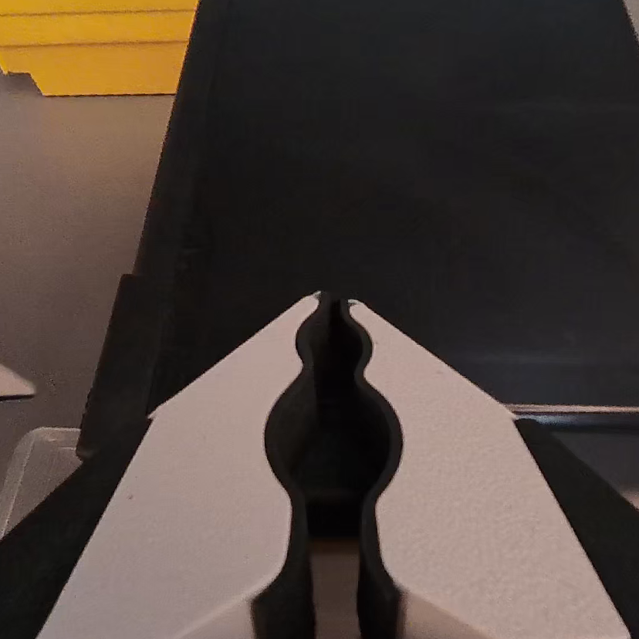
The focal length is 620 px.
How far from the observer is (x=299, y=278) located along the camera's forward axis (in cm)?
16.5

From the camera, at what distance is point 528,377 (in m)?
0.146

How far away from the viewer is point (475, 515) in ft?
0.254

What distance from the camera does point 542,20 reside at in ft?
0.745

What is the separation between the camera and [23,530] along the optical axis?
78 mm

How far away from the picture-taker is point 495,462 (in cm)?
8.6

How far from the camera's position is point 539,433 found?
0.091 metres

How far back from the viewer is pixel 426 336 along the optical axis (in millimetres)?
153

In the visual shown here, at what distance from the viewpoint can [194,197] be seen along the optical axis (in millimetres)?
184
